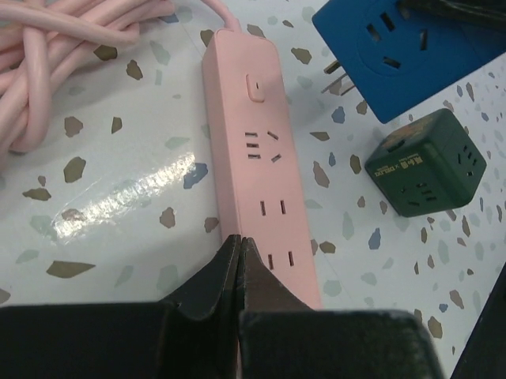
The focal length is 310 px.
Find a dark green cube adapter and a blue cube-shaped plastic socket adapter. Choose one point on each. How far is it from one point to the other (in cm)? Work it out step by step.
Dark green cube adapter: pixel (428, 167), depth ~ 20.8 cm
Blue cube-shaped plastic socket adapter: pixel (401, 54), depth ~ 12.3 cm
Gap in the image plane ~ 7.0 cm
Depth gap = 20.8 - 12.3 = 8.5 cm
Straight-line distance = sqrt(gap in the image plane**2 + depth gap**2) = sqrt(7.0**2 + 8.5**2) = 11.0 cm
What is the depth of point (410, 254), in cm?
25.1
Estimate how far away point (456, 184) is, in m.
0.207
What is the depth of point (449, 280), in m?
0.266
